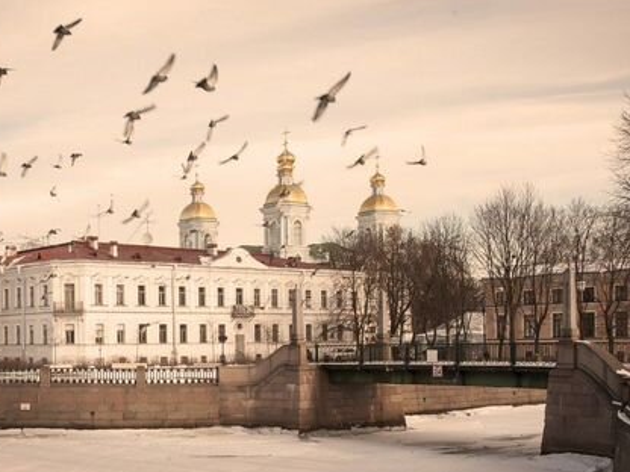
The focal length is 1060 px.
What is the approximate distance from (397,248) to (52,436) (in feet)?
122

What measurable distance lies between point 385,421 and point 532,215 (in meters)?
19.7

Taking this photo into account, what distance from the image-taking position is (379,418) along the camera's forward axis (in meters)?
52.9

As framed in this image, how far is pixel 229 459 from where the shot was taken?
134 ft

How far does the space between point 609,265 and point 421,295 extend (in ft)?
47.1

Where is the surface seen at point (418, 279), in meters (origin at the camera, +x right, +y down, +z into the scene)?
(7.28, 3.05, 74.80)

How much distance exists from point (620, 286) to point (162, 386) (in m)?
28.5

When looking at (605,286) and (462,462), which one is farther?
(605,286)

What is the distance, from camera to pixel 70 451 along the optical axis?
141 feet

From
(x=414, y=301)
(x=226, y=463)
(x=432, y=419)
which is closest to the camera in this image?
(x=226, y=463)

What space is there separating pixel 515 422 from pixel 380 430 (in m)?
8.36

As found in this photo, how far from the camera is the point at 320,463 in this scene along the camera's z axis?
130 feet

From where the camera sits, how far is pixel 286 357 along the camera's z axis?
50.6 meters

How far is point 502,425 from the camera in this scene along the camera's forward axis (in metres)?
54.9

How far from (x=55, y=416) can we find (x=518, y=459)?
22.4 meters

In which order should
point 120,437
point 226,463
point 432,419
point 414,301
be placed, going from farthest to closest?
1. point 414,301
2. point 432,419
3. point 120,437
4. point 226,463

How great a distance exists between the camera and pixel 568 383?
127 ft

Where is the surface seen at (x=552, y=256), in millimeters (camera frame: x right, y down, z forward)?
(14733, 1285, 66730)

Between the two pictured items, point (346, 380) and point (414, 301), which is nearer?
point (346, 380)

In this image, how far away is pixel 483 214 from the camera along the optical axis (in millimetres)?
67419

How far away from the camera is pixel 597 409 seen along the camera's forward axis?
125 feet

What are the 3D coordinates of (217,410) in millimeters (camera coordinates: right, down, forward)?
(-4723, 8462, 50781)

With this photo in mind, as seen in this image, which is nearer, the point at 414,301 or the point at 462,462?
the point at 462,462
